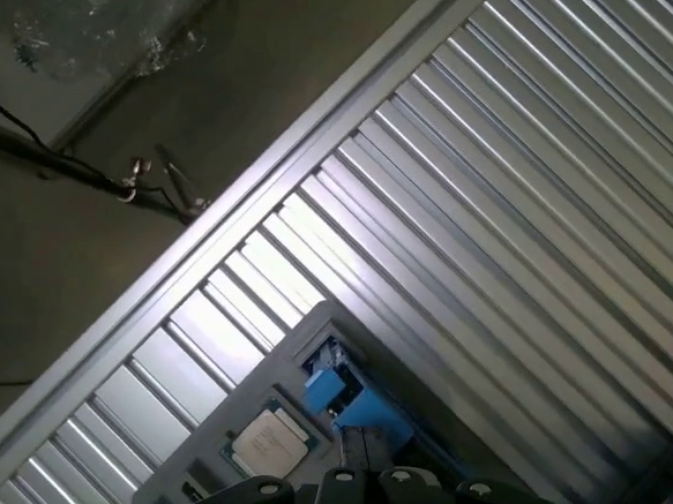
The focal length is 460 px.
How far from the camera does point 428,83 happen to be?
349mm

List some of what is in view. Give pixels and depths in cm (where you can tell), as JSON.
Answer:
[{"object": "dark cable", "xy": [51, 157]}, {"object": "disk", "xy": [354, 408], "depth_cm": 17.0}, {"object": "dim floor", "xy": [72, 271], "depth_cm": 115.7}, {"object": "holder", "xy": [305, 335], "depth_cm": 32.5}, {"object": "chip", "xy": [264, 444], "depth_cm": 30.4}]

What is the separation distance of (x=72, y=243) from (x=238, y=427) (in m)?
1.058

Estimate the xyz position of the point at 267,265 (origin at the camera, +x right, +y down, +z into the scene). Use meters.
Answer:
(-0.051, 0.010, 0.335)

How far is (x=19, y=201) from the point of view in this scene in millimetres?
1175

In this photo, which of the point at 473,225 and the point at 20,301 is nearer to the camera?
the point at 473,225

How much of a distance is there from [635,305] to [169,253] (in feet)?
1.134

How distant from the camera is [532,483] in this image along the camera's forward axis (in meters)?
0.324

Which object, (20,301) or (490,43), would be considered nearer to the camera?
(490,43)

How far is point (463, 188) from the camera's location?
34.1 centimetres

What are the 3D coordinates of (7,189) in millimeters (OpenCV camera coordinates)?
(-874, -166, 1178)

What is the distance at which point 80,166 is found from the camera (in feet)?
1.268

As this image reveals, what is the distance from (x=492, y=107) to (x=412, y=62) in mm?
69

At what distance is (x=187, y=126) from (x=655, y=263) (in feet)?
3.588

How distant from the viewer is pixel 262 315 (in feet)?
1.086

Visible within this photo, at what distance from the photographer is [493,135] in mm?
345

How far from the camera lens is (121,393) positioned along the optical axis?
32.5 cm

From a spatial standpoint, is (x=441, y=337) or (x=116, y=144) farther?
(x=116, y=144)
